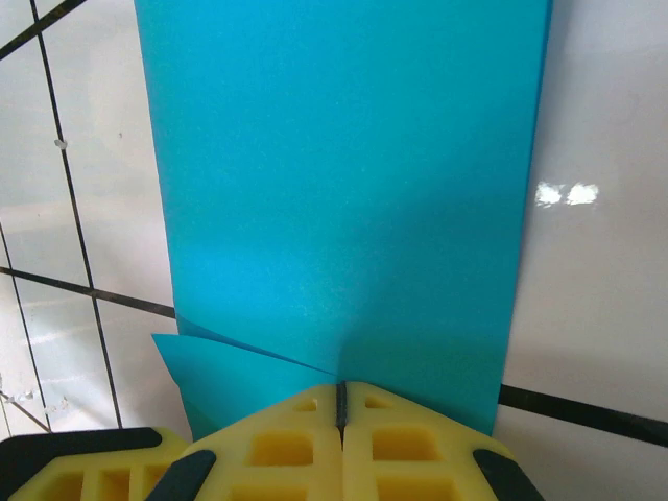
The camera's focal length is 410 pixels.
**Question:** Depth to pixel x=112, y=186, please. Tell me briefly.
**Answer:** 140 mm.

**Question:** What is the true 3D distance from pixel x=394, y=151 to pixel x=627, y=424? Tell me briefly.
**Answer:** About 57 mm apart.

**Question:** Work out whether pixel x=158, y=391 or pixel x=627, y=424 is the more distant one. Tell me briefly.
**Answer:** That would be pixel x=158, y=391.

**Question:** Depth-wise, pixel x=394, y=151 or pixel x=197, y=222: which comes first? Tell me briefly.
**Answer:** Pixel x=394, y=151, it seems.

